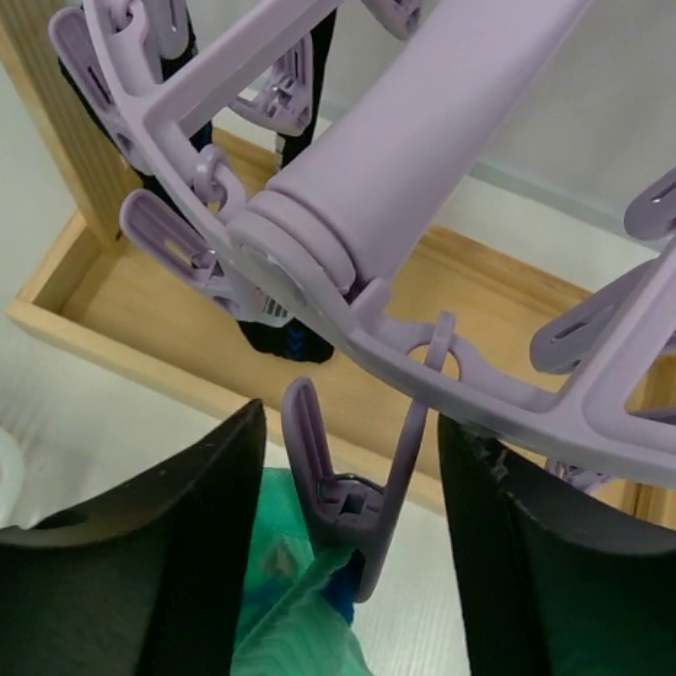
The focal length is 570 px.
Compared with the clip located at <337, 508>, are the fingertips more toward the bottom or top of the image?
top

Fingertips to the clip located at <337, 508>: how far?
25 mm

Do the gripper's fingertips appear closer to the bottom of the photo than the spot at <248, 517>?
no

